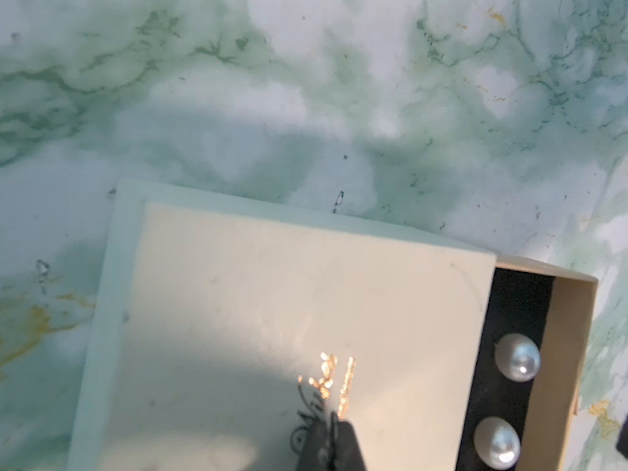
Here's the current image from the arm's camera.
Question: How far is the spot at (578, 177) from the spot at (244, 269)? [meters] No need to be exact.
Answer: about 0.18 meters

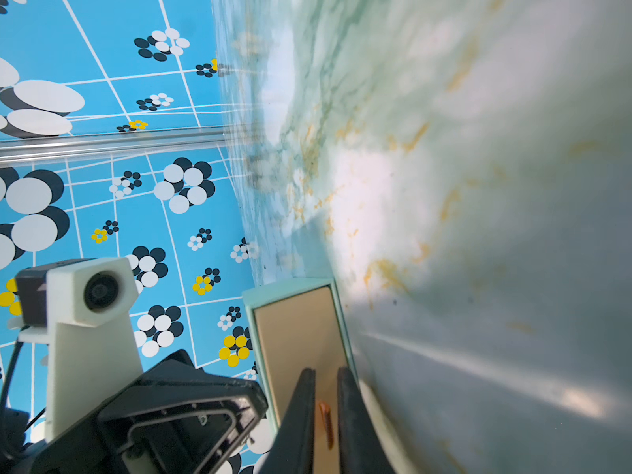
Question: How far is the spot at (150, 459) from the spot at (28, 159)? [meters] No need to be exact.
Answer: about 0.75 meters

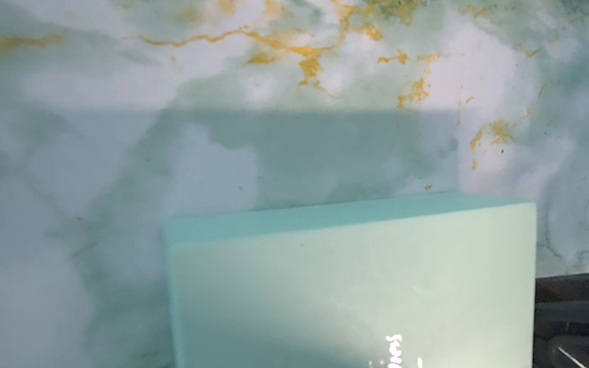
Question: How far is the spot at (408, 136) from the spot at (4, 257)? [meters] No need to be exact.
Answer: about 0.10 meters

